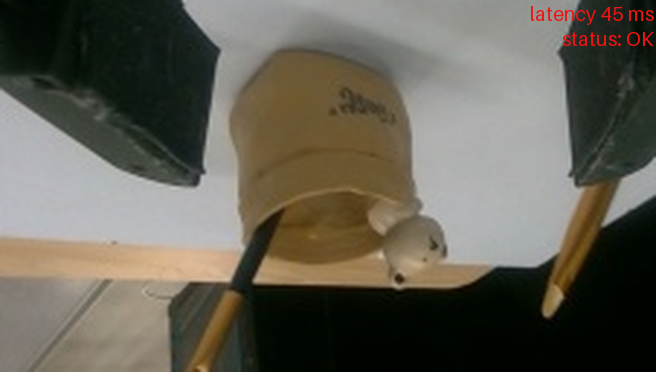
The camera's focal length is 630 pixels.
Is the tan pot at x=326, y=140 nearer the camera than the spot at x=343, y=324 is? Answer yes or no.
yes
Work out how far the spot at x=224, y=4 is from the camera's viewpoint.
10.3 inches
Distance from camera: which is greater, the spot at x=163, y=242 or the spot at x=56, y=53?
the spot at x=163, y=242
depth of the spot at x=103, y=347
106.0 inches
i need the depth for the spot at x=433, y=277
25.7 inches
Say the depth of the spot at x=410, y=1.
10.8 inches
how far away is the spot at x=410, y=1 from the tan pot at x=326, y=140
2.9 inches
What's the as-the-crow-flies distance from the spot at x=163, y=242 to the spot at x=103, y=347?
96.2 inches
